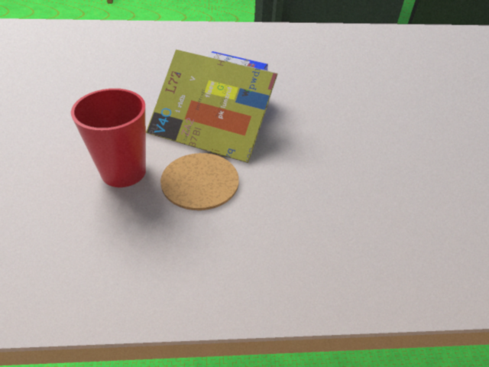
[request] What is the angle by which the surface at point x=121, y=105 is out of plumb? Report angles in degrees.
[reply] 7
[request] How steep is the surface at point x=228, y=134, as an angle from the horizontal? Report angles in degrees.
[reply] 38
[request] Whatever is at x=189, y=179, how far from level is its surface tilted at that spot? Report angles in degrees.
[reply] 0
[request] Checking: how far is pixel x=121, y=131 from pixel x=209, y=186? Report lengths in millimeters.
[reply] 112
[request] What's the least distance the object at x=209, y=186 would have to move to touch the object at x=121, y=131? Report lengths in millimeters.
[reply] 19
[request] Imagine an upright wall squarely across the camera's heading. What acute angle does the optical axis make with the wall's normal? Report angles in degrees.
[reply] 45
